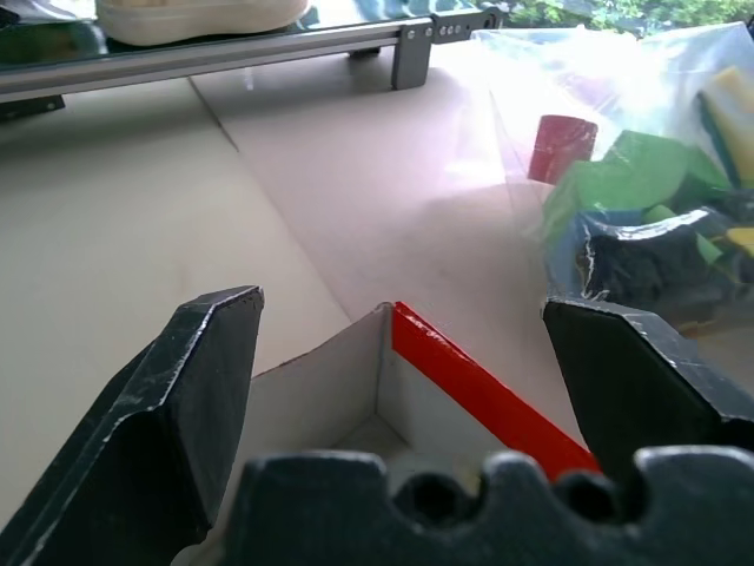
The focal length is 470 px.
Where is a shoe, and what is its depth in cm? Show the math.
Position in the image: (134, 22)
Edges: (99, 22), (292, 22)
Span in pixels = 292 - 99 = 193 px
Physical span ≈ 14.4 cm
Depth = focal length × physical span / span in pixels = 470 × 14.4 / 193 = 35.1 cm
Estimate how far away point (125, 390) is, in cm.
6.1
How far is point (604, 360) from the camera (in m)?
0.080
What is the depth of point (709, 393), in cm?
6.1
